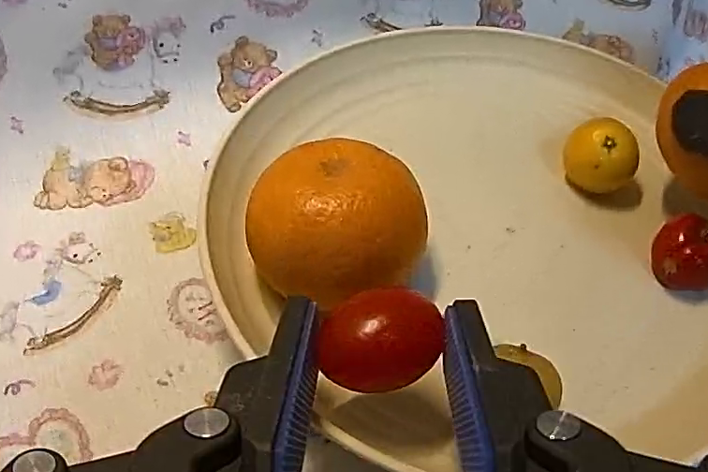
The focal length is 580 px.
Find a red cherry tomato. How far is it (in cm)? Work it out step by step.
Position in the image: (379, 338)
Opposite edges: (376, 288), (385, 393)
Size in the image = √((385 − 376)² + (393 − 288)²) = 105 px
True size ≈ 2.1 cm
Depth = focal length × true size / size in the image = 580 × 2.1 / 105 = 11.6 cm
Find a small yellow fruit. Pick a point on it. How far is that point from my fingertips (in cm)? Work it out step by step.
Where the fingertips would meet: pixel (373, 317), depth ≈ 13.1 cm
Small yellow fruit: pixel (600, 154), depth ≈ 18.8 cm
Forward = object depth − fingertip depth = 18.8 − 13.1 = 5.7 cm
Right of the fingertips ≈ 7.8 cm
Down from the fingertips ≈ -3.9 cm
Total distance = √(forward² + right² + down²) = √(5.7² + 7.8² + (-3.9)²) = 10.4 cm
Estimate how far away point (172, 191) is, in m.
0.20
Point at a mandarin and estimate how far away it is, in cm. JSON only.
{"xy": [336, 222], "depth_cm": 14.1}
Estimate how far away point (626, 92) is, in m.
0.23
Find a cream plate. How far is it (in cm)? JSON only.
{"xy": [526, 290], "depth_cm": 16.9}
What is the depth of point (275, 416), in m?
0.08
